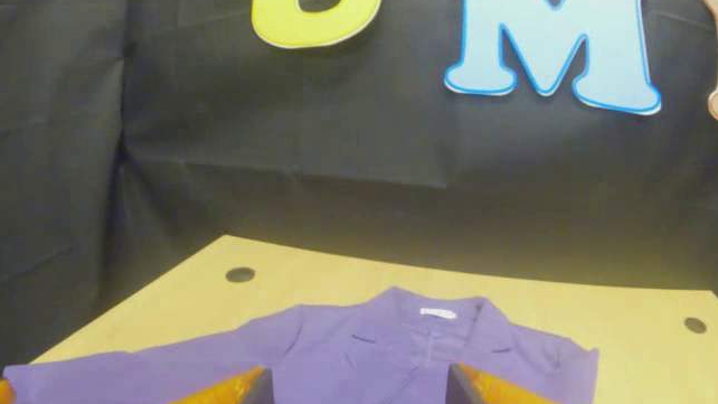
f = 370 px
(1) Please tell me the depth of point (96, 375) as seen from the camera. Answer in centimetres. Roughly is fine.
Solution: Approximately 30 centimetres.
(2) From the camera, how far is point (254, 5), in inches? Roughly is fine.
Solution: I'd say 24 inches.
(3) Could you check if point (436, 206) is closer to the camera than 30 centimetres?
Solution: nope
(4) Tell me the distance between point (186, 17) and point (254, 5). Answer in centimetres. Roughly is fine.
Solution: Straight line: 20 centimetres.
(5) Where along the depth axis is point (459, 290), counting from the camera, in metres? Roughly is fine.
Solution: I'd say 0.56 metres.
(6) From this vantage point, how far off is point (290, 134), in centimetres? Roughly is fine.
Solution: Approximately 65 centimetres.
